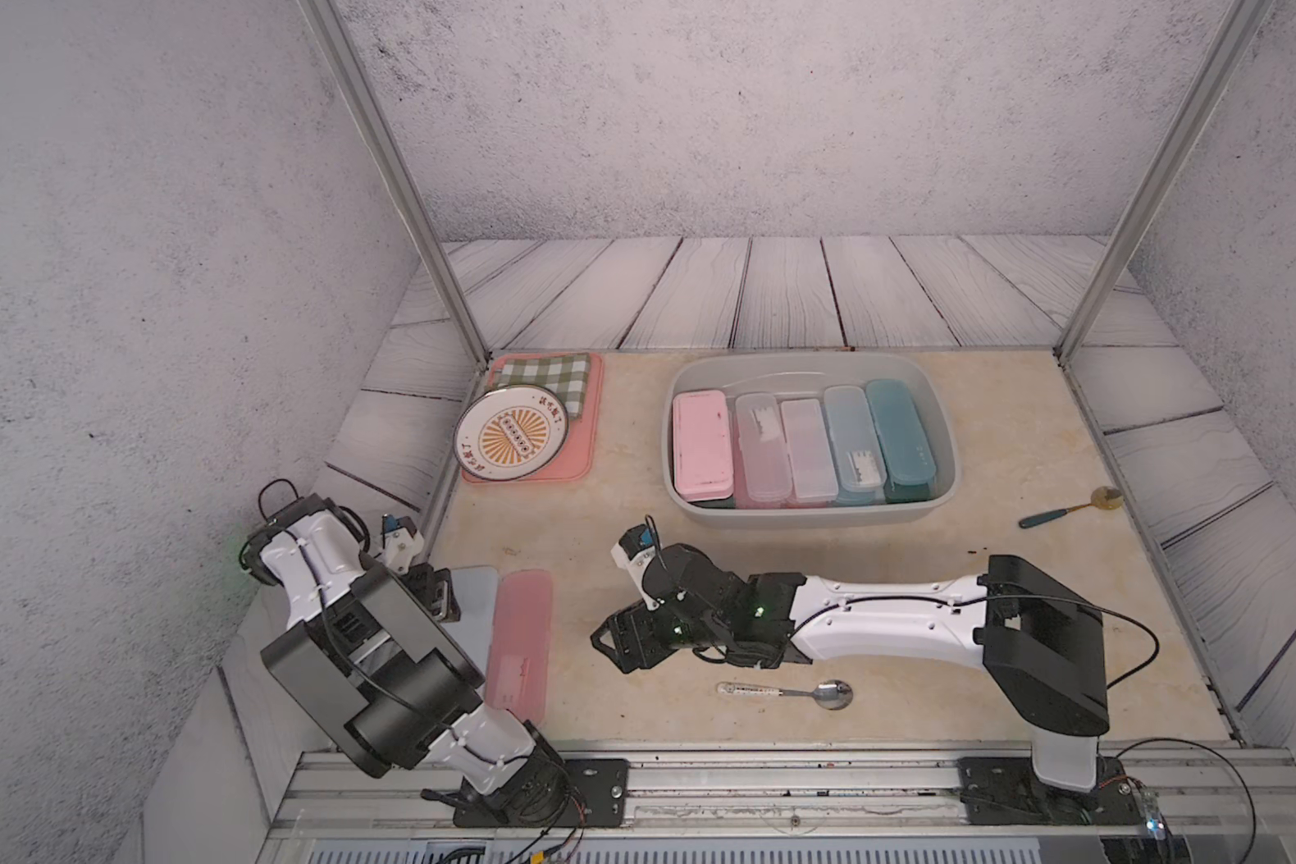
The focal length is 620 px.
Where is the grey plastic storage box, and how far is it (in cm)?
(791, 377), 114.0 cm
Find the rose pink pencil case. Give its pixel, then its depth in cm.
(519, 658), 83.6 cm
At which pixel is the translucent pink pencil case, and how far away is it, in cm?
(814, 479), 99.3 cm
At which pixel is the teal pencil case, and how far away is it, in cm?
(907, 467), 101.1 cm
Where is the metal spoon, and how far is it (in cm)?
(830, 692), 80.6 cm
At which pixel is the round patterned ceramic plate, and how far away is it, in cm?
(507, 432), 108.8 cm
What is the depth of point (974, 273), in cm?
114.0
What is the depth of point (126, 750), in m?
0.55
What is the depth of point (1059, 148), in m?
0.96
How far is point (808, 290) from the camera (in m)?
1.17
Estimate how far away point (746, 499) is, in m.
0.99
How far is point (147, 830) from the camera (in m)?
0.57
